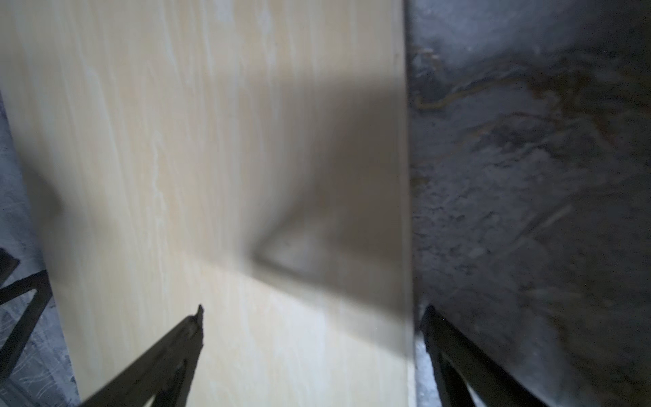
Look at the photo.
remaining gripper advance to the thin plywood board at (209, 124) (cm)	5.1
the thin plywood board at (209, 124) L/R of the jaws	left
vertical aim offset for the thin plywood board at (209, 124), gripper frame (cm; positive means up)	6.9
